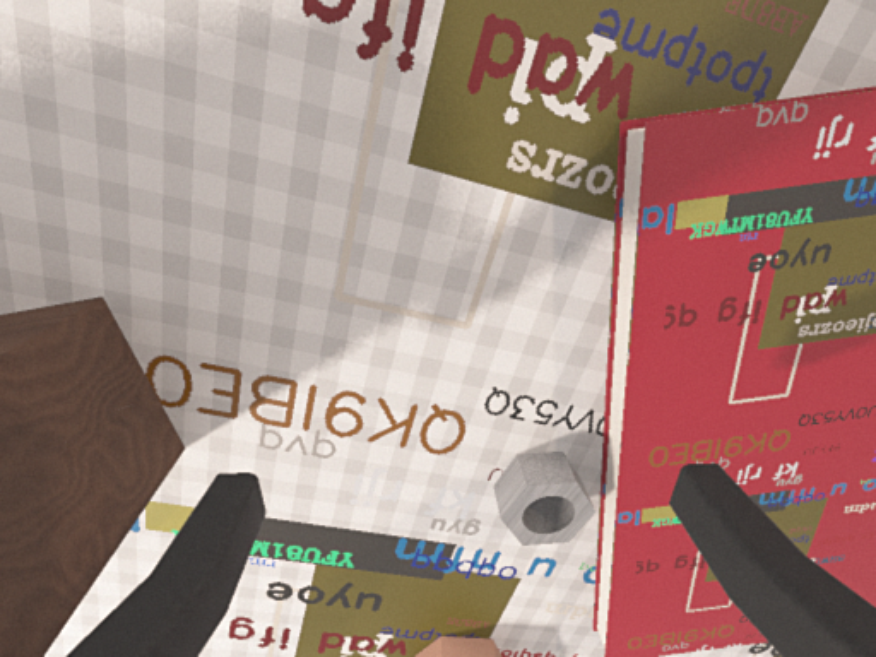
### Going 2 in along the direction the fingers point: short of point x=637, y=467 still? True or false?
false

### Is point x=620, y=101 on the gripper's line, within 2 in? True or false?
false

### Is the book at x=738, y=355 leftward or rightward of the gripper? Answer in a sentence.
The book at x=738, y=355 is positioned to the gripper's right.

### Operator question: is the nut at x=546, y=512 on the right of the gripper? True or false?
true

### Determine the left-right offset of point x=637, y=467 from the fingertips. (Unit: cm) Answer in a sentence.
I need to move sideways to line up with point x=637, y=467, and the move is 5.2 cm right.

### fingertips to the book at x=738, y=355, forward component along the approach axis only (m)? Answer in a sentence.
For the fingertips to be even with the book at x=738, y=355, the arm must advance 0.028 m.

